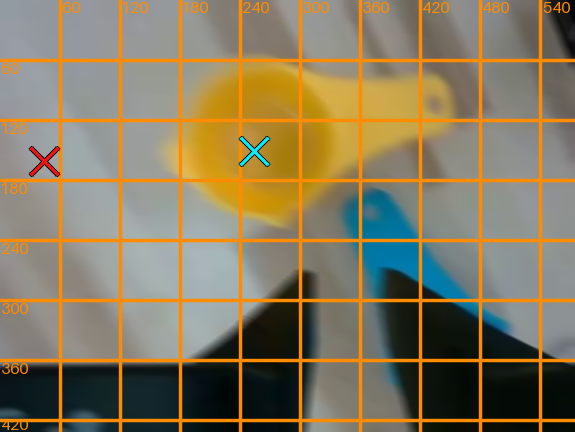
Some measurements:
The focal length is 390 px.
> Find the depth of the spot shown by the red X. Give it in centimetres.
24.5 cm, roughly.
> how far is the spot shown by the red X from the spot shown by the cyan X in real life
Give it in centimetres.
Just about 13.0 cm.
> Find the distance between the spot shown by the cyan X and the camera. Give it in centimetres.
It's about 23.1 cm away.
